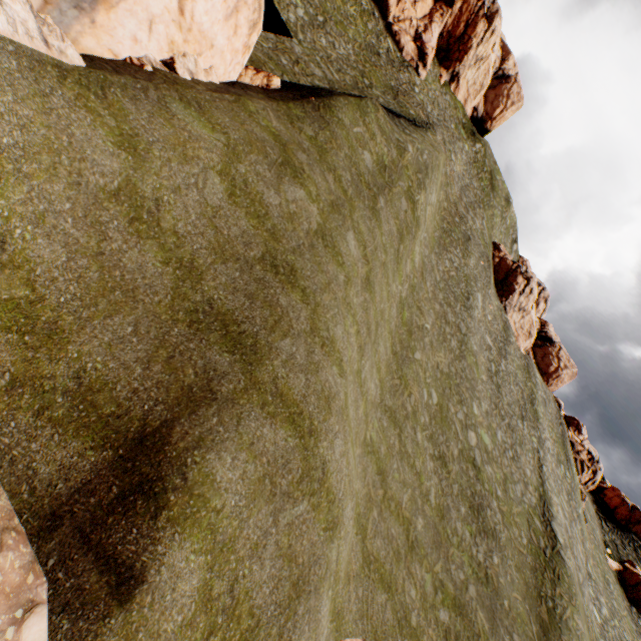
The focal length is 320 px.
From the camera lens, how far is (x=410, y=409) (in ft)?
67.8

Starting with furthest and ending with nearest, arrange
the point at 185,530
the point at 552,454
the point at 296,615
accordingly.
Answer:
the point at 552,454 > the point at 296,615 > the point at 185,530

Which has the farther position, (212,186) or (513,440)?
(513,440)

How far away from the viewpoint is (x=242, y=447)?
805 centimetres

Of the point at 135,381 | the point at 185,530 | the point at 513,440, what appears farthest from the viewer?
the point at 513,440

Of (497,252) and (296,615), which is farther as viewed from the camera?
(497,252)

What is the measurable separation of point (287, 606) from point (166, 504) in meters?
4.81

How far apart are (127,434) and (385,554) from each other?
43.1 ft

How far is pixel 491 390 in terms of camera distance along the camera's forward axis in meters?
33.2

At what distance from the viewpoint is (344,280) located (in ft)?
46.1

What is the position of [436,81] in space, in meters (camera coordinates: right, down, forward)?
(17.58, -36.31, 48.72)

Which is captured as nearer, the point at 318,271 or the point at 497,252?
the point at 318,271

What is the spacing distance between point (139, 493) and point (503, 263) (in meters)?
56.1

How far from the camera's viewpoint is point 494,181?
199 ft

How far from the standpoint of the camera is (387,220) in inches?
808

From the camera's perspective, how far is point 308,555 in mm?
9172

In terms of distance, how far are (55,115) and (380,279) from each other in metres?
14.7

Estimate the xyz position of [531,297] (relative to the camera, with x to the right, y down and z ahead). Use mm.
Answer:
(33631, -3595, 51125)

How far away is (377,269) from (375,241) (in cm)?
163

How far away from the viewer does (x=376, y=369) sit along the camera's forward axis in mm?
17578

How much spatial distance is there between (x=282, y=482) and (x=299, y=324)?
4.85 meters

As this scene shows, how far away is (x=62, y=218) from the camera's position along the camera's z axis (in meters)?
7.28

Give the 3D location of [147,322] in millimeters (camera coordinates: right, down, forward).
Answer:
(-4363, 38, 8094)
